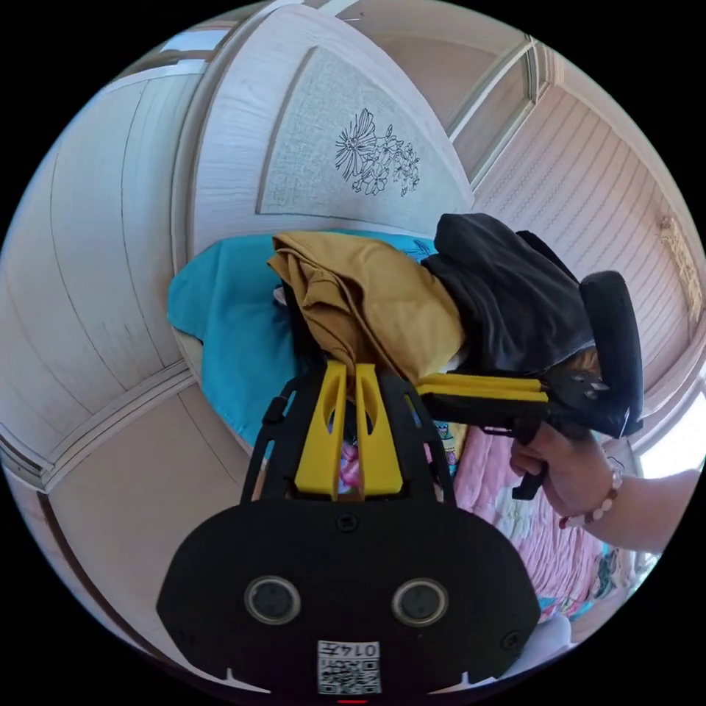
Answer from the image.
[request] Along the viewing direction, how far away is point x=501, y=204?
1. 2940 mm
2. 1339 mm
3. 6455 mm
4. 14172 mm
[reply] 2. 1339 mm
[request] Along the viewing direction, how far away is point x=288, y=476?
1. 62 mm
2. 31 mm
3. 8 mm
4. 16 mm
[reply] 1. 62 mm
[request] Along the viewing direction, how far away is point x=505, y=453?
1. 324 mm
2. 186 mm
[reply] 1. 324 mm
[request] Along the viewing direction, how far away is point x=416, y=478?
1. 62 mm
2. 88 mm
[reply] 1. 62 mm
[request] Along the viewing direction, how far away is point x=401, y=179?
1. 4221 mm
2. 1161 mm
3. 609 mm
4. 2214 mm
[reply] 3. 609 mm
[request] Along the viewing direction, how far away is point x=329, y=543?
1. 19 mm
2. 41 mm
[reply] 2. 41 mm
